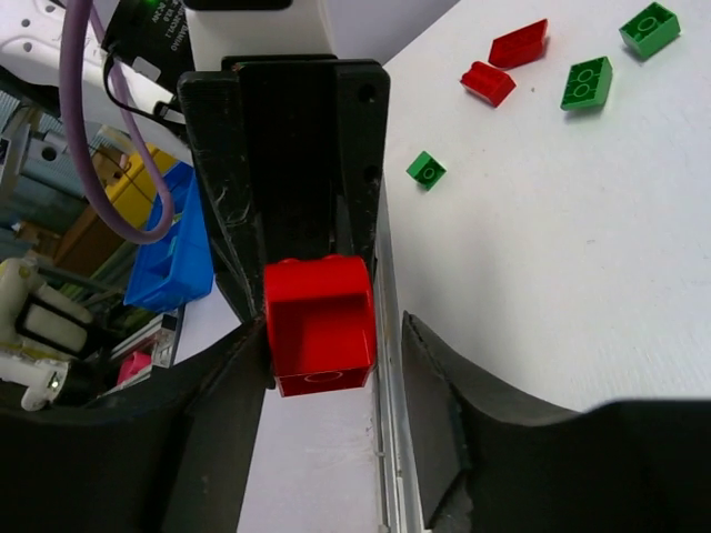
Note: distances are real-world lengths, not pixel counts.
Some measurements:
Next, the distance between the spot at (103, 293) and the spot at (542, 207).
About 3371 mm.
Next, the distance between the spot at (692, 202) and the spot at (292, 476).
About 463 mm.
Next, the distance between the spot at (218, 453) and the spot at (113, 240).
About 4870 mm.
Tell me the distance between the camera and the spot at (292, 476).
It's about 493 mm away.
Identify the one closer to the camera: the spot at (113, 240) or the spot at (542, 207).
The spot at (542, 207) sits closer.
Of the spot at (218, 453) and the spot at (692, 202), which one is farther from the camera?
My answer is the spot at (692, 202).
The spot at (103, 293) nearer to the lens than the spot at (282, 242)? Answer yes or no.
no
